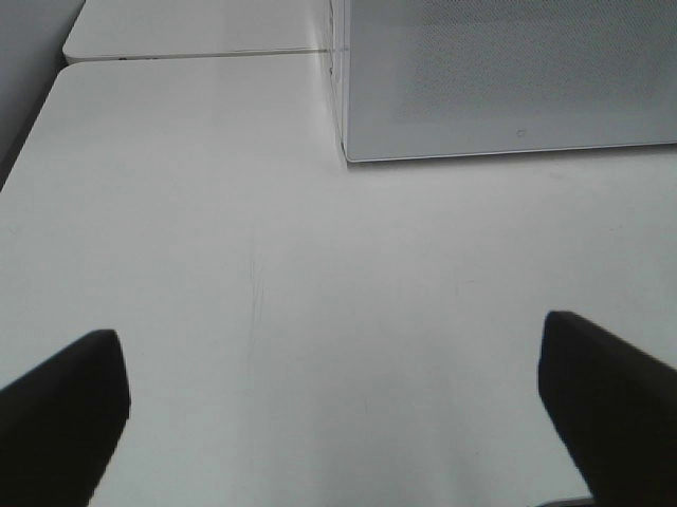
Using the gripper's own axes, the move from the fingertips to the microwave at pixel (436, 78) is 0.093 meters to the right, 0.034 meters up and 0.372 meters forward.
